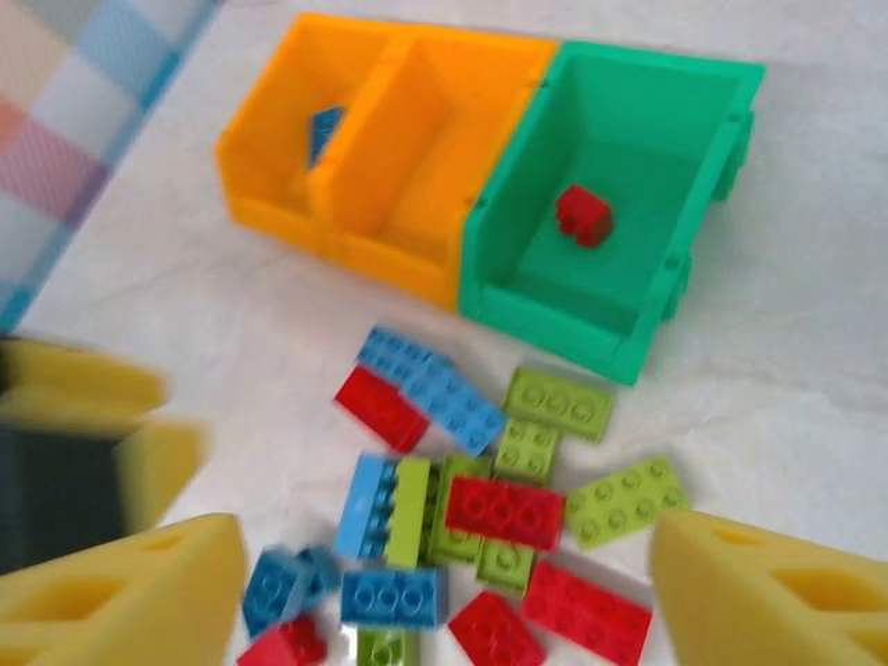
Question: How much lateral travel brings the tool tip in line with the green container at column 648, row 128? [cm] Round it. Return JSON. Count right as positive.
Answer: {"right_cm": 14}

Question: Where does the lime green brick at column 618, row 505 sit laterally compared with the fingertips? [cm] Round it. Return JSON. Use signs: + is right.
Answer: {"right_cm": 10}

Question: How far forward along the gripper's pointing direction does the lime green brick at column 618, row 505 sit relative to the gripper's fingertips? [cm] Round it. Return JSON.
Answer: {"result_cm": 16}

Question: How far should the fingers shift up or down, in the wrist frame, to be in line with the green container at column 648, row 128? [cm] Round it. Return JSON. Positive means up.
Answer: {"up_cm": 4}

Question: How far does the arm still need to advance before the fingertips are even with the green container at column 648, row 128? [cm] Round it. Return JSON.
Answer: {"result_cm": 32}

